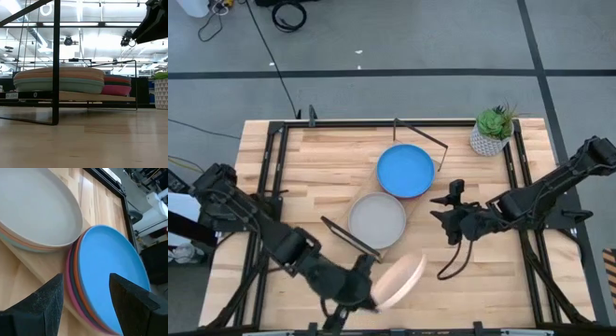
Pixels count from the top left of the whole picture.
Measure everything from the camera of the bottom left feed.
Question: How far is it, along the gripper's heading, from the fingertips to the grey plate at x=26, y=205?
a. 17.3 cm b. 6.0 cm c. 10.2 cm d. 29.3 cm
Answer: a.

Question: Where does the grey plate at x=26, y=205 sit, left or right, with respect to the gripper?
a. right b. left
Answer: b.

